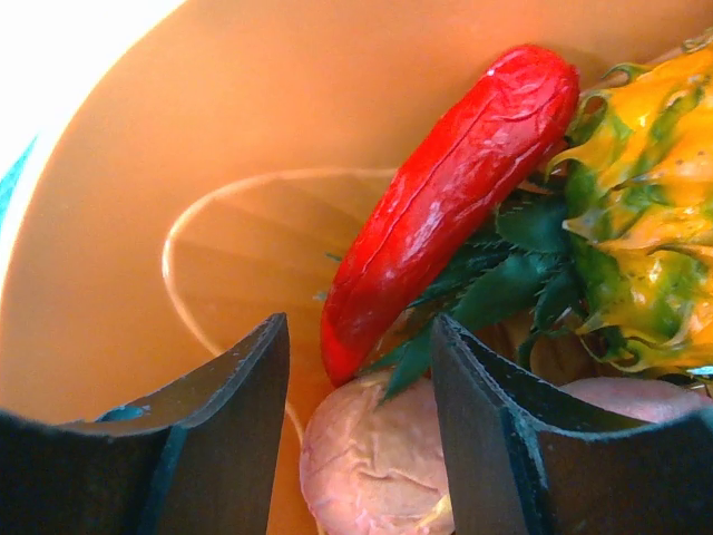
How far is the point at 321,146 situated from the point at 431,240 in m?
0.047

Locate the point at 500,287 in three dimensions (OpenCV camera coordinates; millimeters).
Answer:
(45, 6, 148)

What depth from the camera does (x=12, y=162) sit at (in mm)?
458

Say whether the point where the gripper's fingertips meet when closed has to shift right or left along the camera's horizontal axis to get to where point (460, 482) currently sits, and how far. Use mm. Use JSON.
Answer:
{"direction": "right", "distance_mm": 21}

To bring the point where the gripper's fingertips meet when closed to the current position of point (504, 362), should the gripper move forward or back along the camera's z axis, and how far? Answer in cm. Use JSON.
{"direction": "back", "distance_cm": 4.7}

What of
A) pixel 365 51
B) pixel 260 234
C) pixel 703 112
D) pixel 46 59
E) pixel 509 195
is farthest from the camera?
pixel 46 59

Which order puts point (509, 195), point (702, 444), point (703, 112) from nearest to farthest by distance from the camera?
point (702, 444) → point (703, 112) → point (509, 195)

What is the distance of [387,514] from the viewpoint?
150 mm

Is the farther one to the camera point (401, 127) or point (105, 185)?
point (401, 127)

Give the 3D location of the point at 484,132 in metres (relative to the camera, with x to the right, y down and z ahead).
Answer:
(0.034, -0.036, 0.126)

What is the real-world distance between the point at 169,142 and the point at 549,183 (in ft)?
0.351

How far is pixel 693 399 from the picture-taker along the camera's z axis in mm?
118

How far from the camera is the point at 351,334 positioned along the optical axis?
165mm

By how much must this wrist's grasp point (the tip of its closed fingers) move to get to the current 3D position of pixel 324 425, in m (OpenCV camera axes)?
(-0.012, 0.039, 0.022)

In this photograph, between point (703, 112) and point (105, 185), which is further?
point (105, 185)

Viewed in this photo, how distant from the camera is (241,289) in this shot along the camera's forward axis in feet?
0.563

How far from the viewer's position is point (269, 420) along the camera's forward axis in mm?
114

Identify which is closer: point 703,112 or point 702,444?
point 702,444

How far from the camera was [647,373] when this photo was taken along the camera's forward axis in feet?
0.432

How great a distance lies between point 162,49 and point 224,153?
0.037 metres

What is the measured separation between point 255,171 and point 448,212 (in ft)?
0.200

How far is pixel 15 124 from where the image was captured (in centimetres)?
45.0

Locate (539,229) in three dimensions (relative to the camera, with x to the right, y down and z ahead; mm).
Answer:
(53, -11, 139)

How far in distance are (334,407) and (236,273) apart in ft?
0.194

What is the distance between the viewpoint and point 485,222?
14.9 centimetres

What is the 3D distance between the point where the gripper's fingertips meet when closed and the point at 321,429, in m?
0.048

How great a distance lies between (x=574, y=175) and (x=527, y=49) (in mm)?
35
